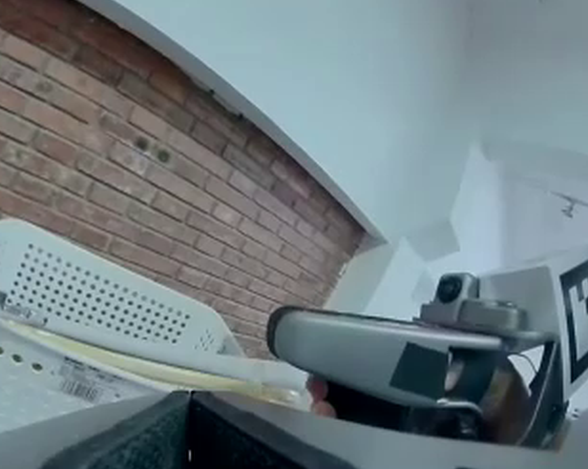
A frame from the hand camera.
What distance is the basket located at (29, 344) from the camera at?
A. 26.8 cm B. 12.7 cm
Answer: B.
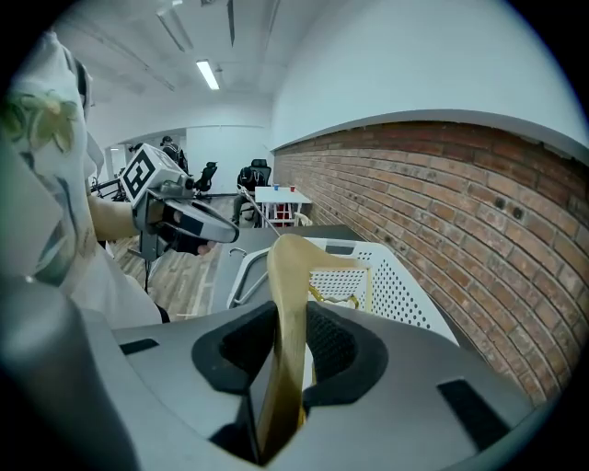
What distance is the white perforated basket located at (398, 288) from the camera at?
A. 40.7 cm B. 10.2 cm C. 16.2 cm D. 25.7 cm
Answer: D.
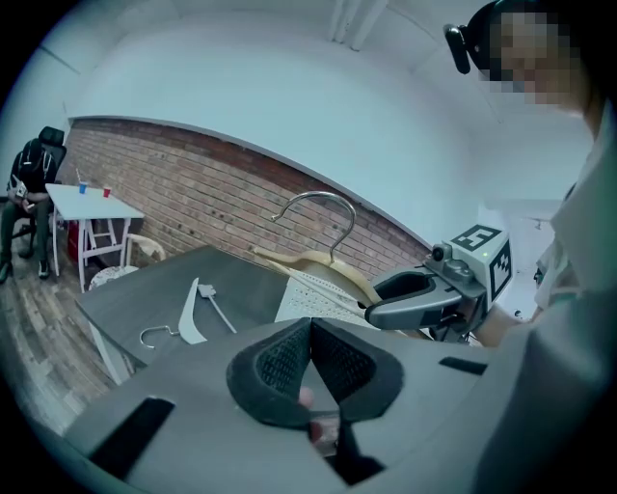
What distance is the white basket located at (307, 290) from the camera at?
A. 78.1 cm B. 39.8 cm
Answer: B.
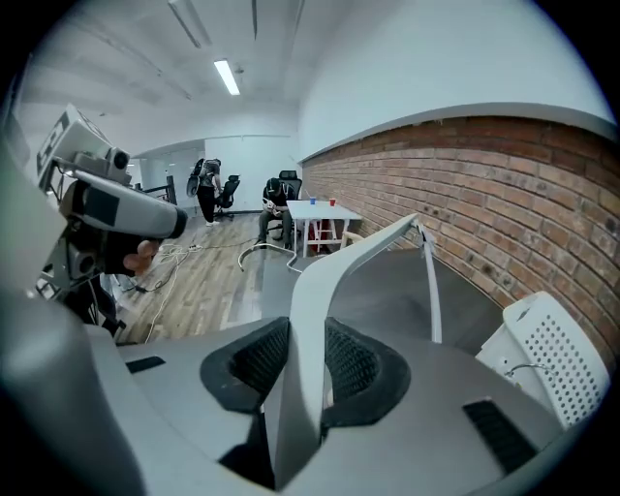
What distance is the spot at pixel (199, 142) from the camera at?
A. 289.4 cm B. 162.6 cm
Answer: A.
